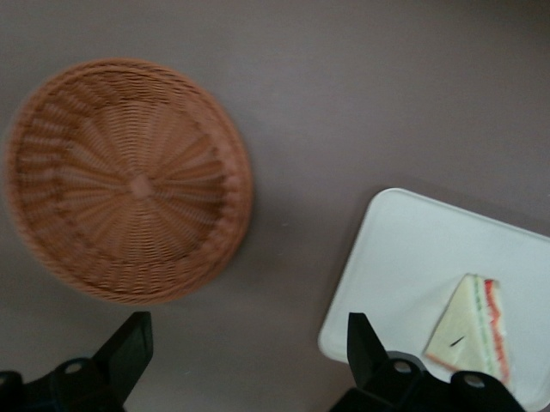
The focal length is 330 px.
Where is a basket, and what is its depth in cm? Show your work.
Pixel: (129, 180)
Edge pixels: (75, 286), (181, 76)
Apparent span = sqrt((181 - 75)**2 + (286 - 76)**2) = 235 px
Physical span ~ 28.6 cm
Depth = focal length * physical span / apparent span = 330 * 28.6 / 235 = 40.2 cm
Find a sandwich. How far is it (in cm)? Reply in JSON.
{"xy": [472, 330], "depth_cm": 42.7}
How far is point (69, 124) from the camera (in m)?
0.41
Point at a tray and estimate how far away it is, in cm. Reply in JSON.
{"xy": [403, 257], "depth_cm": 46.6}
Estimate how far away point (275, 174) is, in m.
0.45
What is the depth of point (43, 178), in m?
0.42
